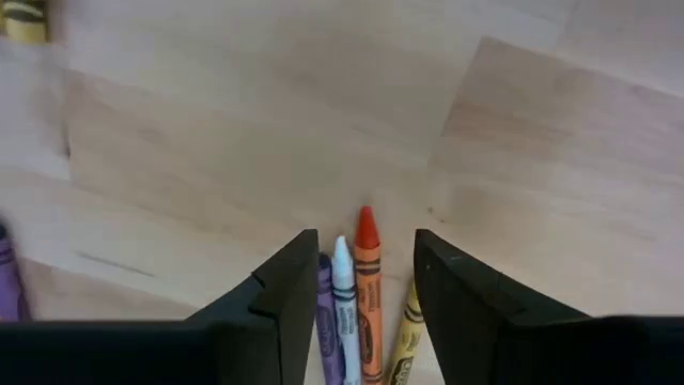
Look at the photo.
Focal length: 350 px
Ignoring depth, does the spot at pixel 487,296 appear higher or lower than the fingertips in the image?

Lower.

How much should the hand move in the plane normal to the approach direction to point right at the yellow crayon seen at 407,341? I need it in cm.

Right 1.8 cm, down 5.2 cm.

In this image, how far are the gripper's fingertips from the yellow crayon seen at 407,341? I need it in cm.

5.8 cm.

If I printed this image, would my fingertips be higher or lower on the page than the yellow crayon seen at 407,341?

Higher.

